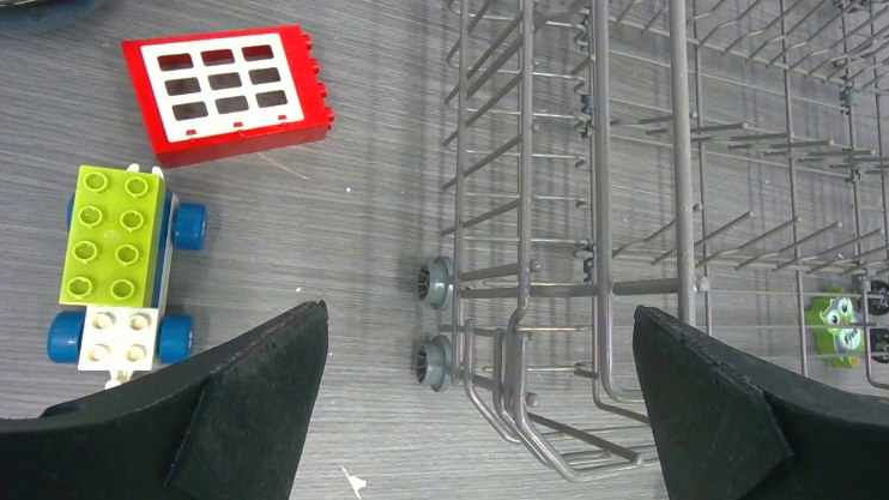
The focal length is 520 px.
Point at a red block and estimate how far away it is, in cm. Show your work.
Position in the image: (228, 86)
Edges: (140, 106), (318, 73)
Apparent size = √((318 − 140)² + (106 − 73)²) = 181 px
Actual size ≈ 9.7 cm
Depth = focal length × actual size / apparent size = 520 × 9.7 / 181 = 27.9 cm
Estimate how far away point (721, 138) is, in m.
0.48
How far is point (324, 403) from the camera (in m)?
0.32
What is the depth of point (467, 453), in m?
0.35
